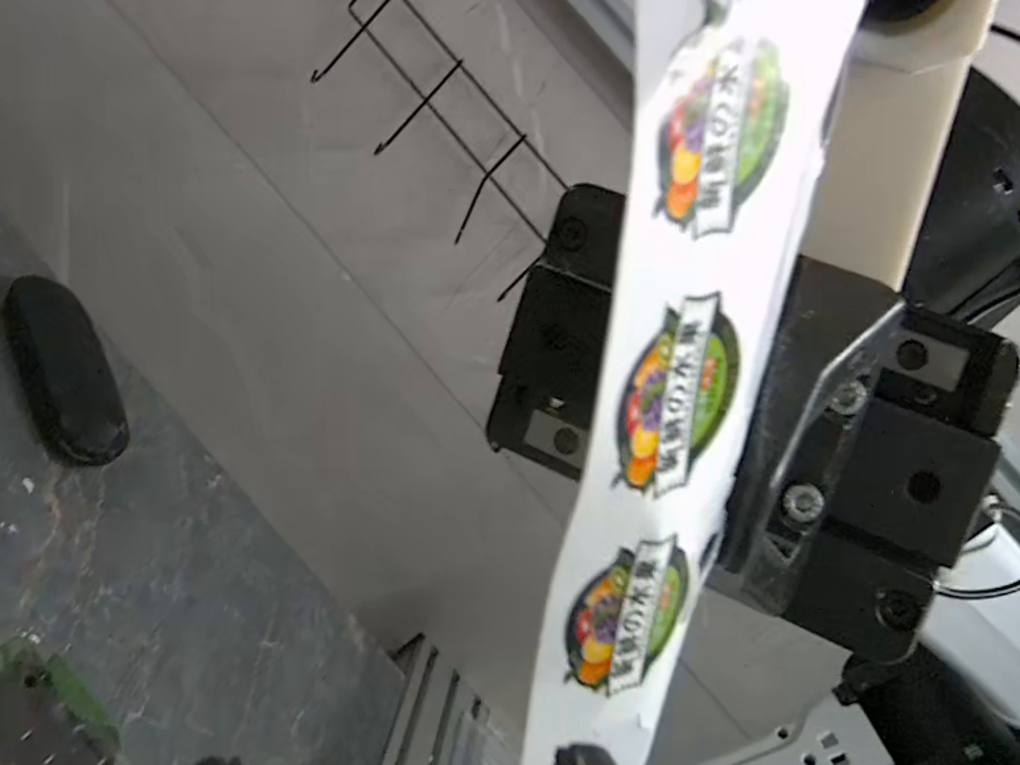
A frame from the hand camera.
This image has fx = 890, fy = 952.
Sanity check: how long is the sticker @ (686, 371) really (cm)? About 2.1 centimetres
